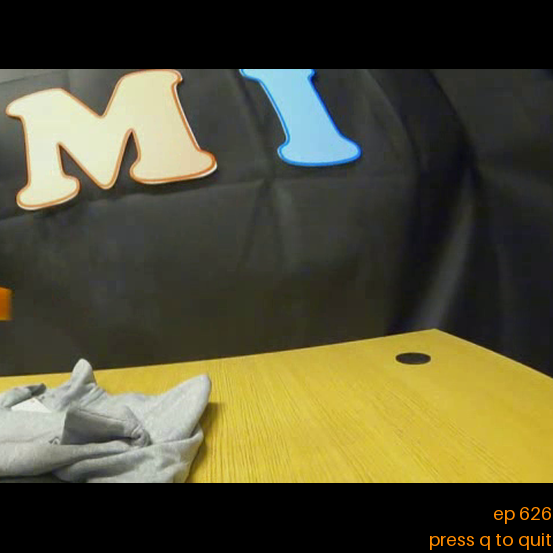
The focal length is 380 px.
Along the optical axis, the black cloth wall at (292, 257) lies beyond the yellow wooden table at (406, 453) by 14.7 in.
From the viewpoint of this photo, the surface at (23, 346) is 22.2 in away.
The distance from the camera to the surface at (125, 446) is 8.9 in.
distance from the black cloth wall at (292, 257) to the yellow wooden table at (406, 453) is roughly 17.1 in
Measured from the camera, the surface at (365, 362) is 21.3 in away.
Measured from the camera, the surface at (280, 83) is 25.7 in away.
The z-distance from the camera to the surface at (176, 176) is 23.9 in.
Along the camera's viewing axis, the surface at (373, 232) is 26.8 in out.
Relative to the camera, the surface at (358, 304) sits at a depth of 26.8 in.
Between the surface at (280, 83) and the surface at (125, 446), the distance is 28.8 in.
